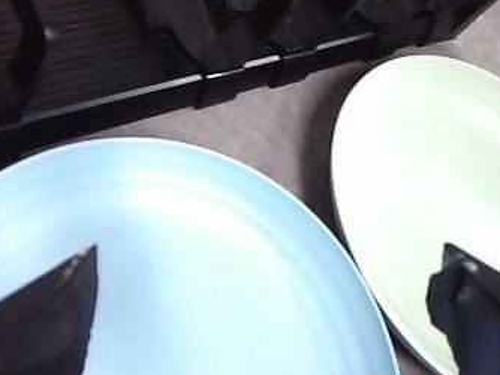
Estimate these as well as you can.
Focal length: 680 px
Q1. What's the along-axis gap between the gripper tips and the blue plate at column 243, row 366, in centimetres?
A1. 12.0 cm

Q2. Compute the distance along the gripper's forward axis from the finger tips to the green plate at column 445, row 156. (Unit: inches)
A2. 10.2 in

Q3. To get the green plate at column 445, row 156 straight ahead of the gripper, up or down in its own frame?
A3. down

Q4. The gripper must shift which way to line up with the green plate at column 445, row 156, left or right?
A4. right

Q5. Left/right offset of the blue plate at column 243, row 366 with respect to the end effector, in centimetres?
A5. 1.1 cm to the left

